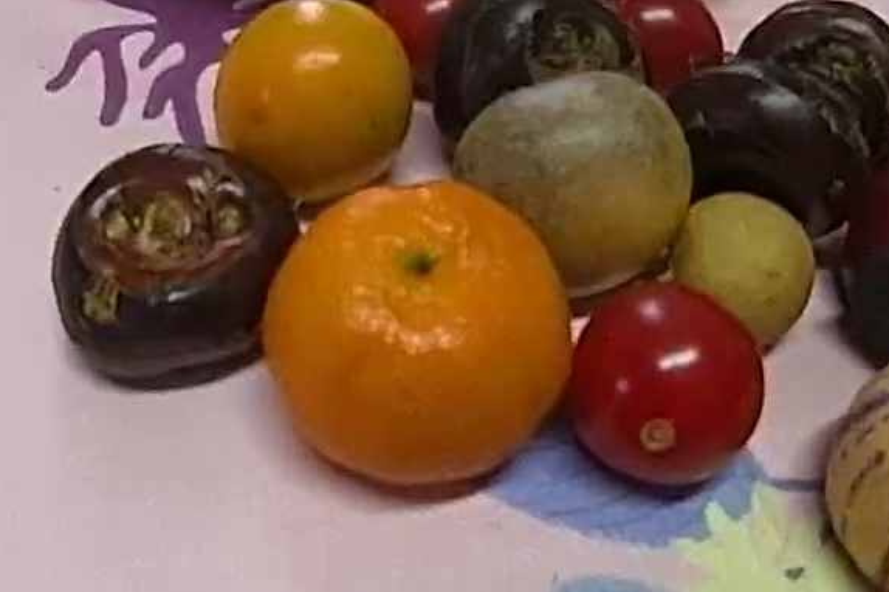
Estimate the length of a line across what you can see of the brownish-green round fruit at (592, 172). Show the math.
Real span: about 3.7 cm
Edge pixels: (515, 90), (666, 251)
Span in the image = sqrt((666 - 515)^2 + (251 - 90)^2) = 221 px
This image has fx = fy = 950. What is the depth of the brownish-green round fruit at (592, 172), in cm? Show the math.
Distance = focal length * real span / span in the image = 950 * 3.7 / 221 = 15.9 cm
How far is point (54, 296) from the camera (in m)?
0.16
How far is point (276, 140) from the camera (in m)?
0.16
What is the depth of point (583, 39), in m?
0.17
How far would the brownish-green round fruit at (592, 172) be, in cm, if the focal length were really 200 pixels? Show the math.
Distance = focal length * real span / span in the image = 200 * 3.7 / 221 = 3.3 cm
